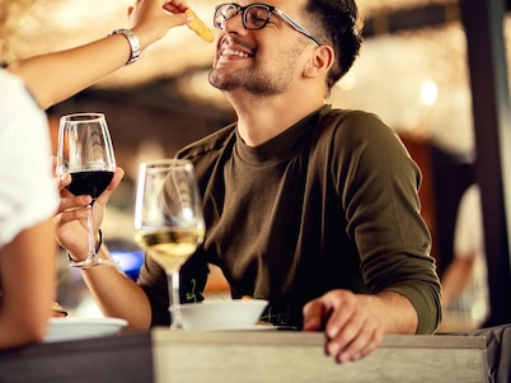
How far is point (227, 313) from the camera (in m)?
2.05
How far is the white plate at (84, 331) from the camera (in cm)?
199.6
